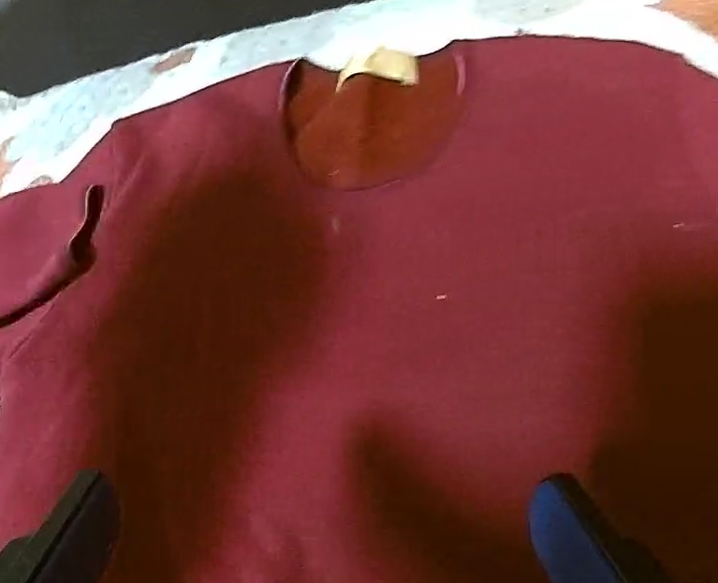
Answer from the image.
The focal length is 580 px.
- Point (204, 433) — depth?
- 7.5 inches
- How far is point (321, 84) from me, looking through this camera?
- 11.3 inches
- Depth estimate for point (256, 156), please.
- 10.6 inches
- What's the distance from my viewpoint to point (410, 170)?
- 9.5 inches
